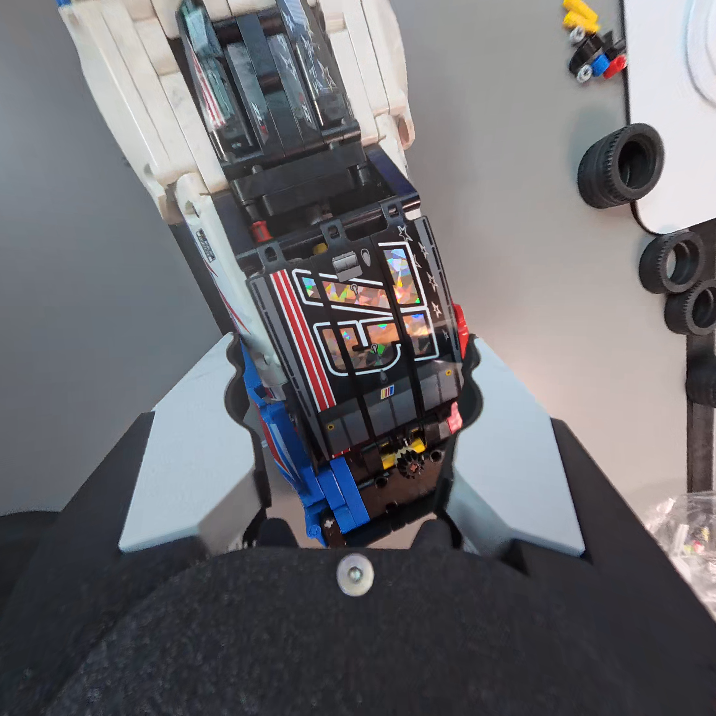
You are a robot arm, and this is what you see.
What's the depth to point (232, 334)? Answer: 4.8 inches
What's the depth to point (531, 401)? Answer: 3.6 inches
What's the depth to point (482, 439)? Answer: 3.1 inches
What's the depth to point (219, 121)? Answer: 4.4 inches
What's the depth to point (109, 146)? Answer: 5.7 inches
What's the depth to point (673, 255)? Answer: 9.2 inches
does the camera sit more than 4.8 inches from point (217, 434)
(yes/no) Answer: No
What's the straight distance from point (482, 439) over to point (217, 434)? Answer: 2.7 inches
